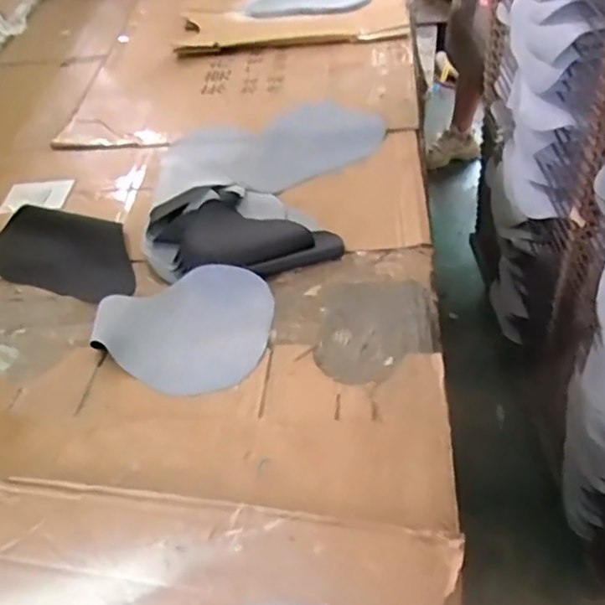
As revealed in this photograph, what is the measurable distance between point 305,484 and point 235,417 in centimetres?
13.1

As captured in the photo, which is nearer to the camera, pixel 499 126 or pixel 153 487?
pixel 153 487

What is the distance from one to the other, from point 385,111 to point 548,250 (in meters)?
0.484

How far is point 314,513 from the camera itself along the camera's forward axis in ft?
2.350

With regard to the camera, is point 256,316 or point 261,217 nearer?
point 256,316

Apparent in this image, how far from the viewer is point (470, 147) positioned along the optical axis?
7.973 feet

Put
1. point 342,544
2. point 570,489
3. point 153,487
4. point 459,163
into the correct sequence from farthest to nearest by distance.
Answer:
point 459,163 → point 570,489 → point 153,487 → point 342,544

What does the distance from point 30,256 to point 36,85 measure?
2.631 ft

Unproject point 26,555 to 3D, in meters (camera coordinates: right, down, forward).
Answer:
(-0.308, 0.283, 0.709)

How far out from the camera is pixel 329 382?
844 millimetres

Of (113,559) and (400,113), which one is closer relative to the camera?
(113,559)

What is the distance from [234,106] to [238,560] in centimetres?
110.6

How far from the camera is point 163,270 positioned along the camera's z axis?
1083mm

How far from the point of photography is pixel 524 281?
5.043 feet

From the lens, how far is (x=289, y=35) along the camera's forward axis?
172.5 cm

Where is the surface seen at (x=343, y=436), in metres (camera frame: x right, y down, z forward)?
(0.051, 0.168, 0.792)

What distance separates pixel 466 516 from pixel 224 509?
3.087 ft

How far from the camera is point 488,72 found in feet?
5.177

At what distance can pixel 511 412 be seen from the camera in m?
1.764

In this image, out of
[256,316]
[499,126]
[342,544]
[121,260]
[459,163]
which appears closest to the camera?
[342,544]

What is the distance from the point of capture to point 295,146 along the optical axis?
1.342 m

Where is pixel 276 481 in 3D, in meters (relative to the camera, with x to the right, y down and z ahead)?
(-0.030, 0.211, 0.748)

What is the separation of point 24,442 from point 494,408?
4.274ft
